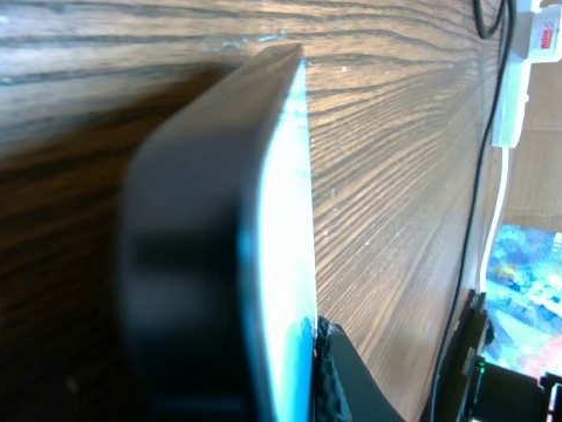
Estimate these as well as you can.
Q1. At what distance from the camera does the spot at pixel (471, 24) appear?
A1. Around 27.2 centimeters.

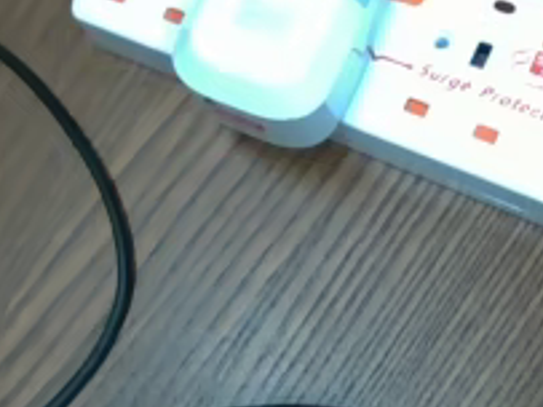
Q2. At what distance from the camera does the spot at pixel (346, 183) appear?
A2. Around 29.3 centimeters.

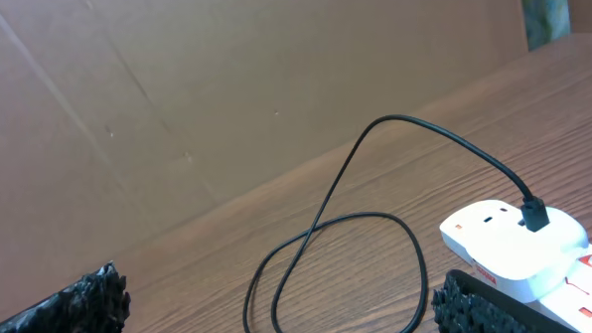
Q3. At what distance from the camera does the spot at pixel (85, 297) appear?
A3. Around 7.4 centimeters.

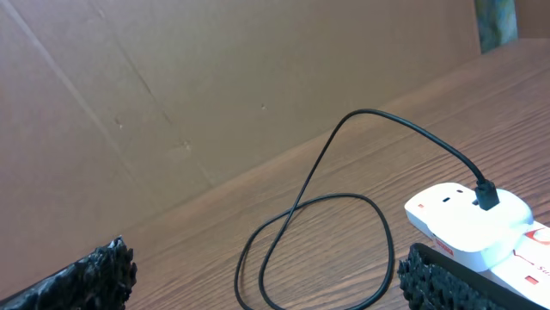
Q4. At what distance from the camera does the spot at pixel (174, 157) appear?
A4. Around 63.3 centimeters.

